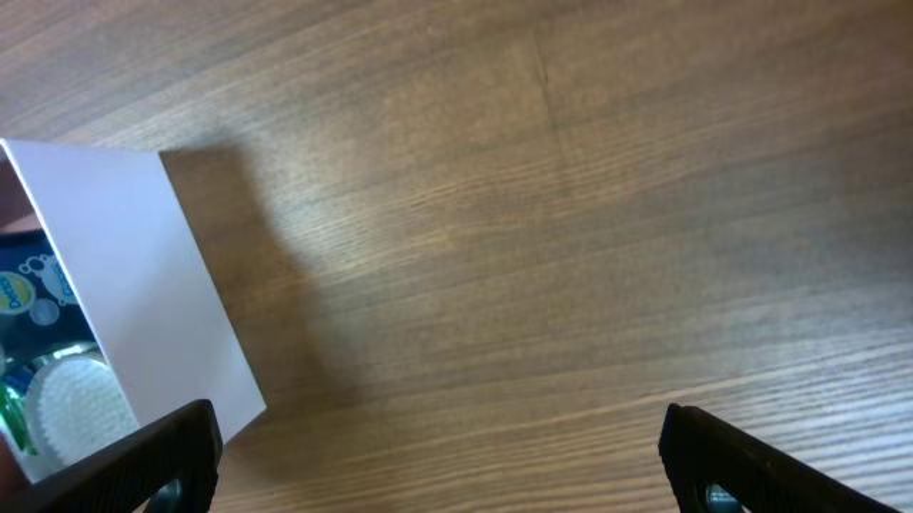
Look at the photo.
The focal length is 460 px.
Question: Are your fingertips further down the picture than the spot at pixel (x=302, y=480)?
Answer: No.

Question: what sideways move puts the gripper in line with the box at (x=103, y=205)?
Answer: 7.6 inches left.

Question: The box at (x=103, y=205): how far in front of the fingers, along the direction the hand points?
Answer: Approximately 6.6 inches.

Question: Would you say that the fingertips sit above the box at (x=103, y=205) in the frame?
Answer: No.

